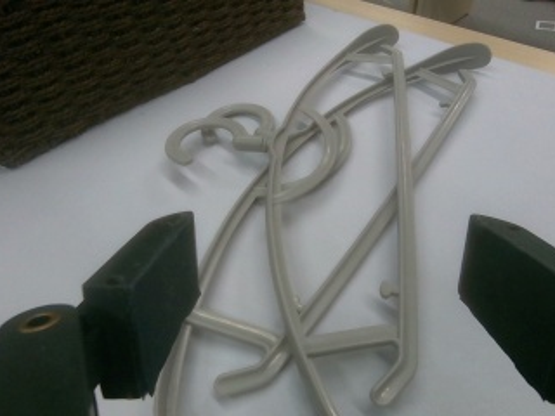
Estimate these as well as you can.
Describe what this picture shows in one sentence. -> Two grey plastic hangers lie overlapping on a white surface beside a dark woven basket, with dark gripper fingers at the left and right edges of the view.
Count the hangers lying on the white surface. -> There are two hangers.
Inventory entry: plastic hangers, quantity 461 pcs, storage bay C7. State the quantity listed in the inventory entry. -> 461 pcs
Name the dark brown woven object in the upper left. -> A wicker basket
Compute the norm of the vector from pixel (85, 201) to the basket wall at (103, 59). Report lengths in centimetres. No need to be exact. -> 13 cm
